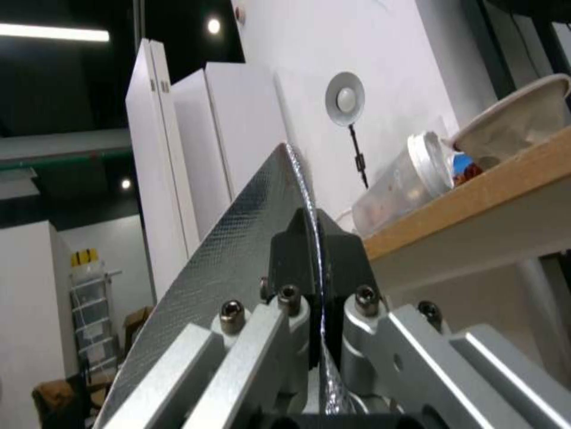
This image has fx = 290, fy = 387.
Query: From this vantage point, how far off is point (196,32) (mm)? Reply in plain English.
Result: Point (196,32) sits 3972 mm from the camera.
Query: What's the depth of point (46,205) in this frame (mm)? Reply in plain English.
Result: Relative to the camera, point (46,205) sits at a depth of 5540 mm.
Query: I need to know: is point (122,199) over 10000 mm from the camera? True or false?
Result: false
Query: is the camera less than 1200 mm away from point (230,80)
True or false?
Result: false
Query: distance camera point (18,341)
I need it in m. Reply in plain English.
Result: The distance from the camera to point (18,341) is 2.831 m.
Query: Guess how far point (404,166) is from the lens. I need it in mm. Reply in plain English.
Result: The distance between the lens and point (404,166) is 421 mm.
